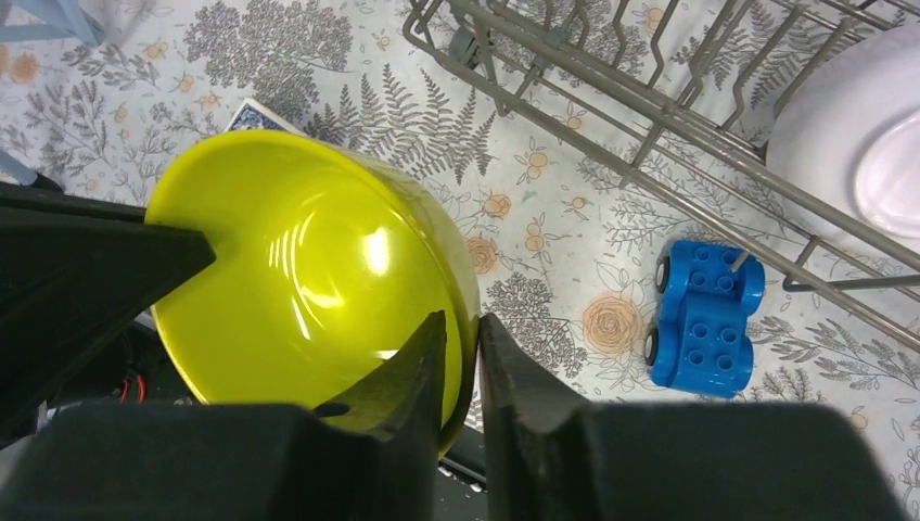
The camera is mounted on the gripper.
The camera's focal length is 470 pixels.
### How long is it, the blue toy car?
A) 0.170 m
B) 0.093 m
B

